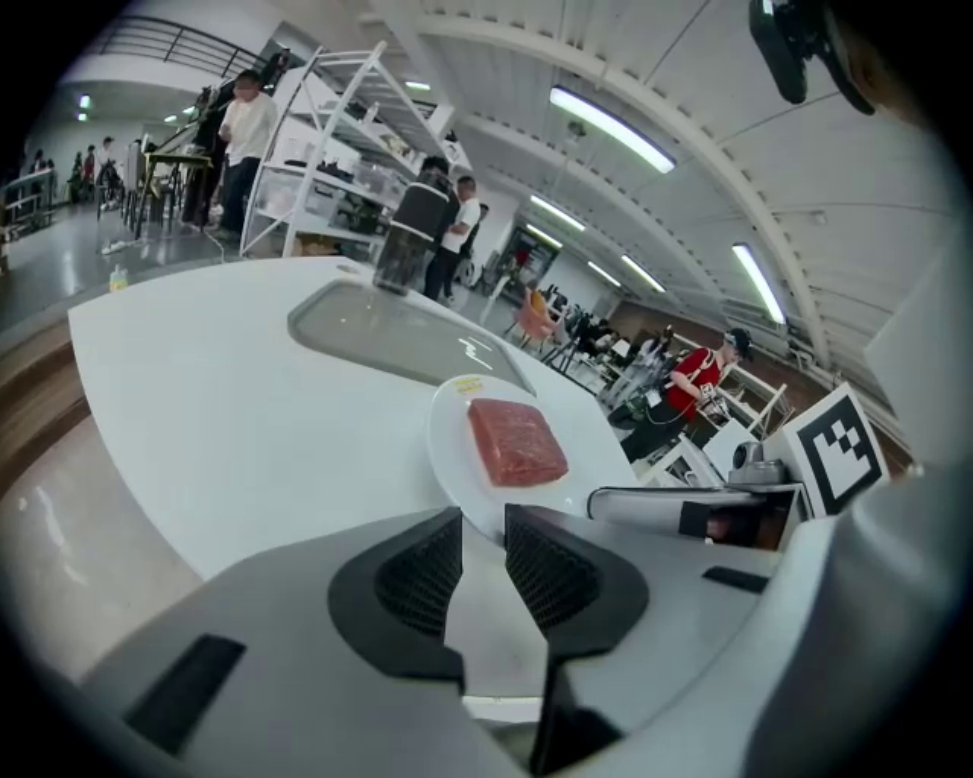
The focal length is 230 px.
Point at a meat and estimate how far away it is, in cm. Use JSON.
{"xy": [517, 442], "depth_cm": 14.1}
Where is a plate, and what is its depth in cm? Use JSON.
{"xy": [449, 445], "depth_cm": 13.2}
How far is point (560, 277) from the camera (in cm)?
469.0
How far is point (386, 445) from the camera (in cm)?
17.6
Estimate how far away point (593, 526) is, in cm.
7.8
